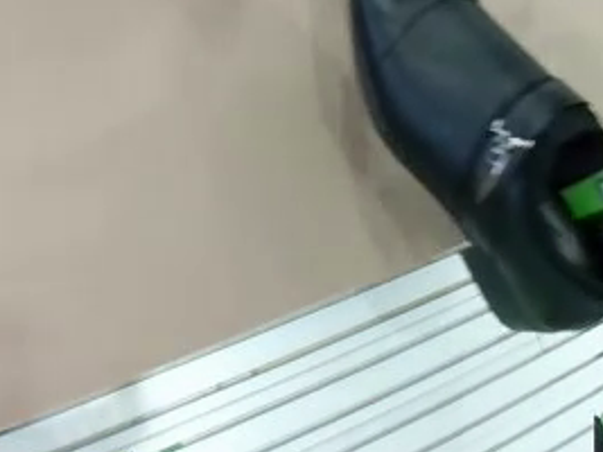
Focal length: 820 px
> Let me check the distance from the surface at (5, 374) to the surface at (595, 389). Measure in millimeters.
549
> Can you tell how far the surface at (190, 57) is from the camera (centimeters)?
50.8
